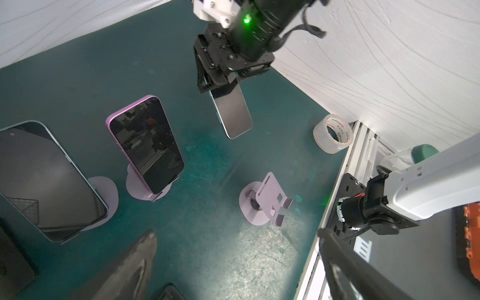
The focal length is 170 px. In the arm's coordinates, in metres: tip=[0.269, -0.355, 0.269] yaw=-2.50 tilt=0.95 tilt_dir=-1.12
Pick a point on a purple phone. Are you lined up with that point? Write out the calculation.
Purple phone: at (145, 145)
Going straight down, the gripper lands at: (200, 235)
Offset right in the picture ≈ -0.094 m
Offset up in the picture ≈ 0.108 m
Picture right, in the arm's axes = (cos(yaw), sin(yaw)) = (cos(-2.50), sin(-2.50)) = (-0.801, -0.598)
Picture up, in the arm's axes = (-sin(yaw), cos(yaw)) = (0.598, -0.801)
Move = offset right * picture right + offset up * picture up = -0.094 * (-0.801, -0.598) + 0.108 * (0.598, -0.801) = (0.140, -0.030) m
New position = tip + move = (0.269, -0.355) + (0.140, -0.030) = (0.409, -0.385) m
Length of the move = sqrt(0.140^2 + (-0.030)^2) = 0.143 m
Lined up (within 0.02 m)? 0.143 >= 0.02, so no
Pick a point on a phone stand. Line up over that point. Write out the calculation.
Phone stand: at (267, 202)
Going straight down, the gripper lands at: (200, 235)
Offset right in the picture ≈ 0.107 m
Offset up in the picture ≈ 0.048 m
Picture right, in the arm's axes = (cos(yaw), sin(yaw)) = (cos(-2.50), sin(-2.50)) = (-0.801, -0.598)
Picture up, in the arm's axes = (-sin(yaw), cos(yaw)) = (0.598, -0.801)
Move = offset right * picture right + offset up * picture up = 0.107 * (-0.801, -0.598) + 0.048 * (0.598, -0.801) = (-0.057, -0.102) m
New position = tip + move = (0.269, -0.355) + (-0.057, -0.102) = (0.212, -0.457) m
Length of the move = sqrt((-0.057)^2 + (-0.102)^2) = 0.117 m
Lined up already (within 0.02 m)? 0.117 >= 0.02, so no
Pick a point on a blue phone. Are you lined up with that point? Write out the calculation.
Blue phone: at (44, 179)
Going straight down, the gripper lands at: (200, 235)
Offset right in the picture ≈ -0.203 m
Offset up in the picture ≈ 0.062 m
Picture right, in the arm's axes = (cos(yaw), sin(yaw)) = (cos(-2.50), sin(-2.50)) = (-0.801, -0.598)
Picture up, in the arm's axes = (-sin(yaw), cos(yaw)) = (0.598, -0.801)
Move = offset right * picture right + offset up * picture up = -0.203 * (-0.801, -0.598) + 0.062 * (0.598, -0.801) = (0.200, 0.072) m
New position = tip + move = (0.269, -0.355) + (0.200, 0.072) = (0.469, -0.283) m
Length of the move = sqrt(0.200^2 + 0.072^2) = 0.213 m
Lined up (within 0.02 m)? 0.213 >= 0.02, so no
